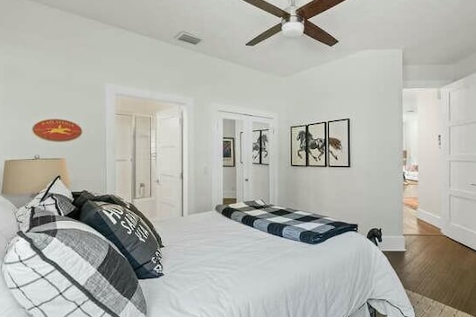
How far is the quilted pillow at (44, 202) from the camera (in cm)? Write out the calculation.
Edges: (19, 230), (69, 189)
Physical span ~ 33.5 cm
Apparent span = sqrt((69 - 19)**2 + (230 - 189)**2) = 65 px
Focal length ~ 260 px
Distance = focal length * physical span / apparent span = 260 * 33.5 / 65 = 134.0 cm
